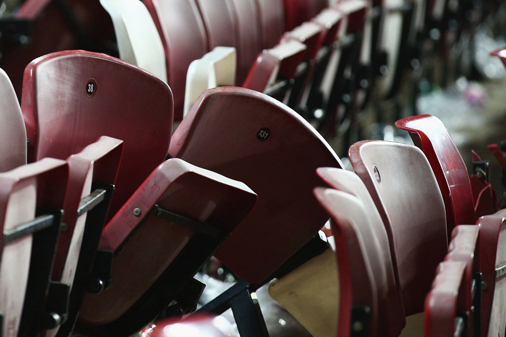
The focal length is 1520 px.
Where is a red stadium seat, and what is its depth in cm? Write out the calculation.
Pixel: (249, 161)
Edges: (227, 88), (290, 256)
Span in the image = sqrt((290 - 227)^2 + (256 - 88)^2) = 179 px
Physical span ≈ 39.4 cm
Depth = focal length * physical span / span in the image = 1520 * 39.4 / 179 = 334.6 cm
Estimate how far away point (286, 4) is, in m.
5.04
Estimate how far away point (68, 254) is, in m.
3.01
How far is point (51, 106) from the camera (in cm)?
325.5
